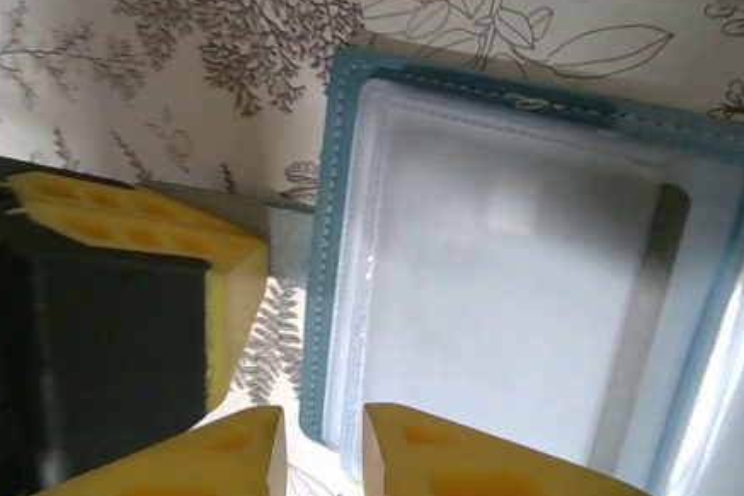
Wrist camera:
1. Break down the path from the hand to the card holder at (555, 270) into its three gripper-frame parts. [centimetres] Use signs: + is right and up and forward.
4.2, 0.6, 3.2
